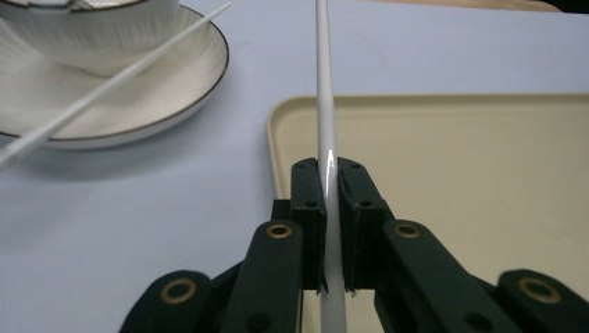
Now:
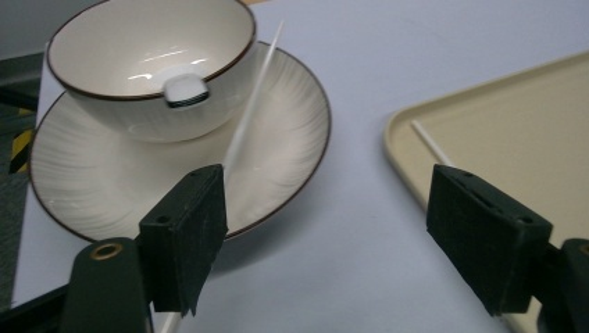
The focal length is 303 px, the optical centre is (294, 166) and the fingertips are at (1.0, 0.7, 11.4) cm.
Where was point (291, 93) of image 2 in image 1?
[209, 62]
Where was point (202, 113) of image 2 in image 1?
[92, 39]
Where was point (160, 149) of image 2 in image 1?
[74, 76]
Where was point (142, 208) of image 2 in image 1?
[33, 116]
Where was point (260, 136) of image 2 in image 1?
[164, 88]
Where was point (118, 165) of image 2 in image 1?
[31, 80]
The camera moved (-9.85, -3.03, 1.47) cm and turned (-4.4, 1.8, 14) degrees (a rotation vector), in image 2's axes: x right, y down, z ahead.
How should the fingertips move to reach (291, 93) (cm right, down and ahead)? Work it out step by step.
In image 1: (209, 62)
Lens distortion: small
Without the rotation = (209, 62) rotated by (4.4, -1.8, -14) degrees = (170, 60)
Parallax in x = 170 - 291 = -121 px
Pixels from centre = 170 - 294 = -124 px
Depth = (focal length * move right - pixels from centre * move ahead) / parallax = (303 * (-9.85) - (-124) * 1.47) / (-121) = (-2984.55 - (-182.28)) / (-121) = -2802.27 / (-121) = 23.2 cm
Right of the camera = (x - centre x) * depth / focal length = (291 - 294) * 23.2 / 303 = -0.2 cm
Down from the camera = (y - centre y) * depth / focal length = (93 - 166) * 23.2 / 303 = -5.6 cm
Offset = (right, down, depth) - fingertips = (-0.2, -5.6, 23.2) - (1.0, 0.7, 11.4) = (-1.2, -6.3, 11.8) cm
Between the fingers? no
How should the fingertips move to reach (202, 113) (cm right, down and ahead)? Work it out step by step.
In image 1: (92, 39)
Lens distortion: small
Without the rotation = (92, 39) rotated by (4.4, -1.8, -14) degrees = (42, 65)
Parallax in x = 42 - 202 = -160 px
Pixels from centre = 42 - 294 = -252 px
Depth = (focal length * move right - pixels from centre * move ahead) / parallax = (303 * (-9.85) - (-252) * 1.47) / (-160) = (-2984.55 - (-370.44)) / (-160) = -2614.11 / (-160) = 16.3 cm
Right of the camera = (x - centre x) * depth / focal length = (202 - 294) * 16.3 / 303 = -4.9 cm
Down from the camera = (y - centre y) * depth / focal length = (113 - 166) * 16.3 / 303 = -2.9 cm
Offset = (right, down, depth) - fingertips = (-4.9, -2.9, 16.3) - (1.0, 0.7, 11.4) = (-5.9, -3.6, 4.9) cm
Between the fingers? no
